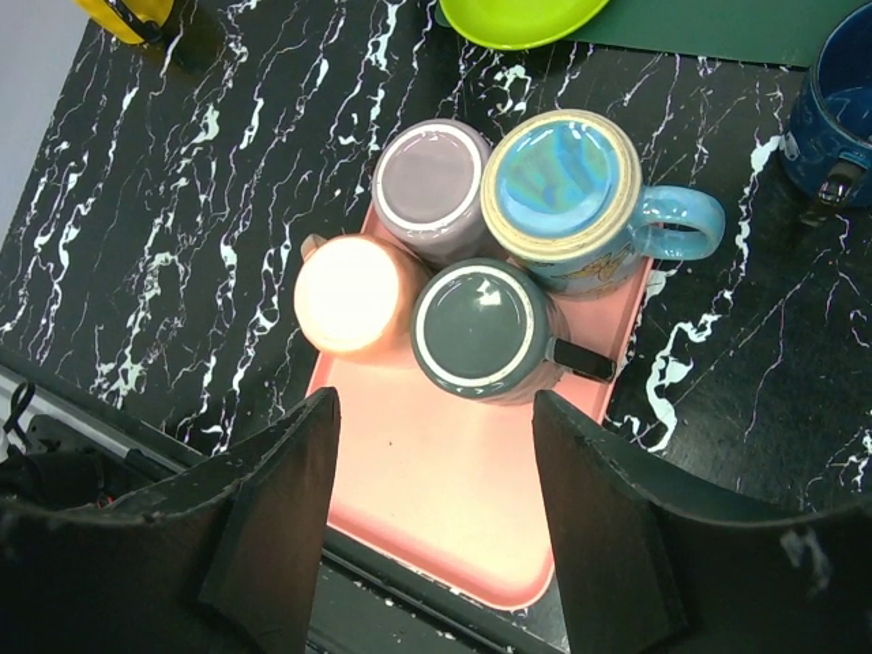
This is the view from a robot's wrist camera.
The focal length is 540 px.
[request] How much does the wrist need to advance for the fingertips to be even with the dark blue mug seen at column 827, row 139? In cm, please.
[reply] 17.2 cm
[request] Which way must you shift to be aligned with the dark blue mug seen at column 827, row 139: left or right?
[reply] right
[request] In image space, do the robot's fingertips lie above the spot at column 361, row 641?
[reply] yes
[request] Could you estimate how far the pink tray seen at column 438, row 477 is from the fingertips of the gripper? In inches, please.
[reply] 10.1 in
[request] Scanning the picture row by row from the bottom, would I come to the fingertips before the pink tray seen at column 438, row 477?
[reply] no
